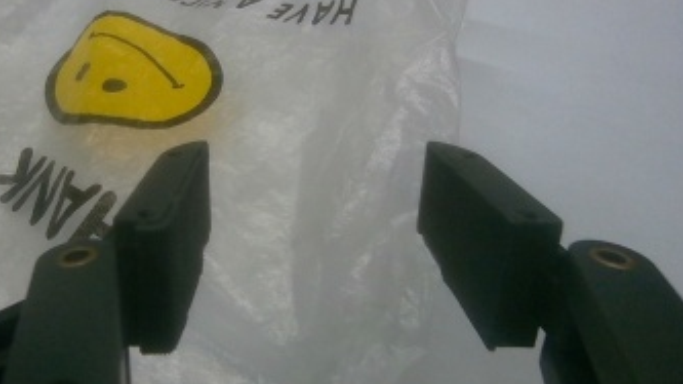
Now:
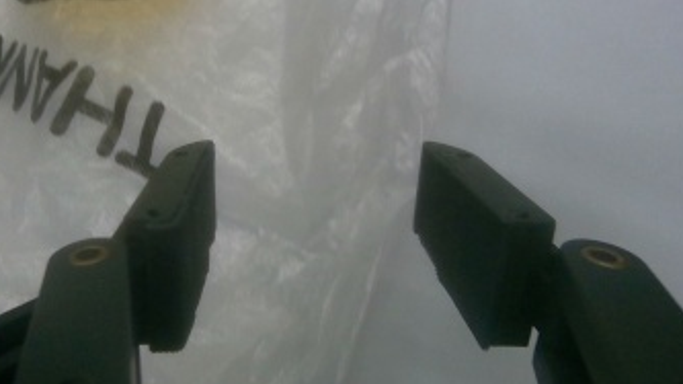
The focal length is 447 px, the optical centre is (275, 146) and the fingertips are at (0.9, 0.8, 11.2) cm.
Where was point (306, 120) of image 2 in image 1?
[315, 267]
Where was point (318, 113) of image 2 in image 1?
[328, 262]
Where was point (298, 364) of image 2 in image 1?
out of view
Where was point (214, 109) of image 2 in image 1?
[226, 246]
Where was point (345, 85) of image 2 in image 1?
[355, 236]
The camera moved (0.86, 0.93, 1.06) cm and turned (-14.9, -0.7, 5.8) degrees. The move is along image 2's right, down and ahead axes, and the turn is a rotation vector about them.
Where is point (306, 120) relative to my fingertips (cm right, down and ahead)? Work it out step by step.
Match in image 1: (315, 267)
Lens distortion: small
Without the rotation = (315, 267) rotated by (14.9, 0.7, -5.8) degrees = (325, 143)
Parallax in y = 143 - 120 = 23 px
Pixels from centre = 143 - 146 = -3 px
Depth = (focal length × move down - pixels from centre × move ahead) / parallax = (447 × 0.93 - (-3) × 1.06) / 23 = (415.71 - (-3.18)) / 23 = 418.89 / 23 = 18.2 cm
Right of the camera = (x - centre x) × depth / focal length = (306 - 275) × 18.2 / 447 = 1.3 cm
Down from the camera = (y - centre y) × depth / focal length = (120 - 146) × 18.2 / 447 = -1.1 cm
From the fingertips = (right, down, depth) - fingertips = (1.3, -1.1, 18.2) - (0.9, 0.8, 11.2) = (0.4, -1.9, 7.0) cm
Is that point where the fingertips would close? no
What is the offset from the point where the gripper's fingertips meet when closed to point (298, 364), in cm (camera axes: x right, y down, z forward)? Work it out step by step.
Match in image 1: out of view, so can't triangulate
Estimated depth ≈ 14.0 cm
Right of the camera = (x - centre x) × depth / focal length = (298 - 275) × 14.0 / 447 = 0.7 cm
Down from the camera = (y - centre y) × depth / focal length = (364 - 146) × 14.0 / 447 = 6.8 cm
From the fingertips = (right, down, depth) - fingertips = (0.7, 6.8, 14.0) - (0.9, 0.8, 11.2) = (-0.2, 6.0, 2.8) cm
Is that point where the fingertips would close? no
